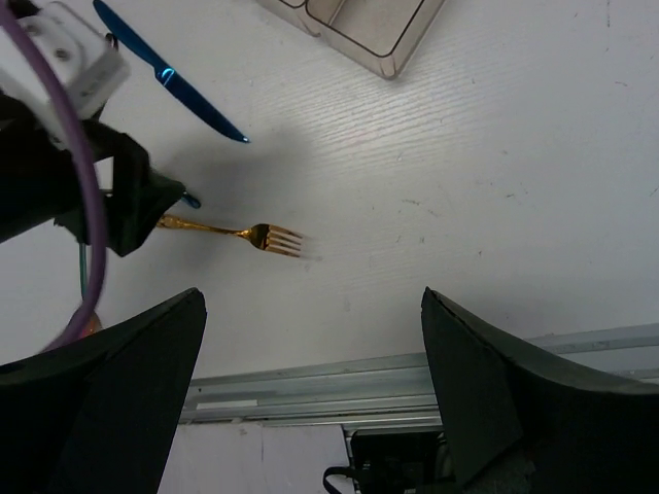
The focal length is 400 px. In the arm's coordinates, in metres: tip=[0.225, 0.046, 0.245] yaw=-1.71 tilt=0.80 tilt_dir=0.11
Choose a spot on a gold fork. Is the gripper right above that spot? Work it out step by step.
Gold fork: pixel (266, 237)
Going straight down, the gripper lands at: (385, 242)
Offset right in the picture ≈ -0.116 m
Offset up in the picture ≈ 0.002 m
Picture right, in the arm's axes = (cos(yaw), sin(yaw)) = (cos(-1.71), sin(-1.71)) = (-0.139, -0.990)
Picture up, in the arm's axes = (-sin(yaw), cos(yaw)) = (0.990, -0.139)
Move = offset right · picture right + offset up · picture up = -0.116 · (-0.139, -0.990) + 0.002 · (0.990, -0.139) = (0.018, 0.115) m
New position = tip + move = (0.225, 0.046) + (0.018, 0.115) = (0.243, 0.161) m
Length of the move = √(0.018² + 0.115²) = 0.116 m
Lined up (within 0.02 m)? 0.116 ≥ 0.02, so no
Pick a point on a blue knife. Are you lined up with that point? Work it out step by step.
Blue knife: pixel (181, 90)
Going straight down, the gripper lands at: (385, 242)
Offset right in the picture ≈ -0.204 m
Offset up in the picture ≈ 0.147 m
Picture right, in the arm's axes = (cos(yaw), sin(yaw)) = (cos(-1.71), sin(-1.71)) = (-0.139, -0.990)
Picture up, in the arm's axes = (-sin(yaw), cos(yaw)) = (0.990, -0.139)
Move = offset right · picture right + offset up · picture up = -0.204 · (-0.139, -0.990) + 0.147 · (0.990, -0.139) = (0.174, 0.182) m
New position = tip + move = (0.225, 0.046) + (0.174, 0.182) = (0.399, 0.228) m
Length of the move = √(0.174² + 0.182²) = 0.252 m
Lined up (within 0.02 m)? 0.252 ≥ 0.02, so no
